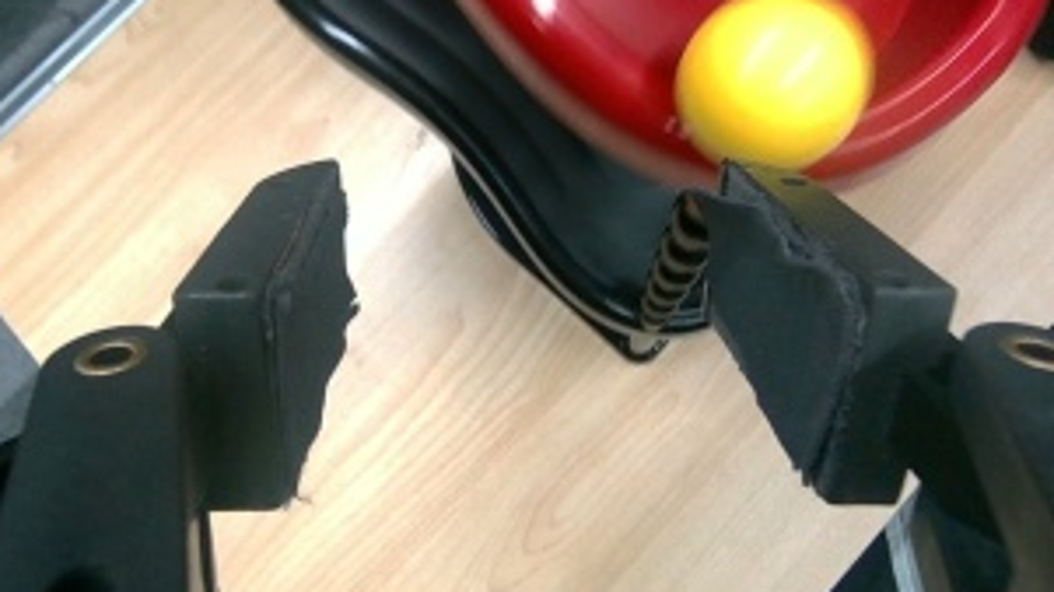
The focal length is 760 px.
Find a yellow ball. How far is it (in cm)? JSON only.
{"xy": [779, 54], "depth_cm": 12.1}
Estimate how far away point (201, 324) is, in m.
0.076
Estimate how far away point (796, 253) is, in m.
0.085
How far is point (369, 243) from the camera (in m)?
0.498
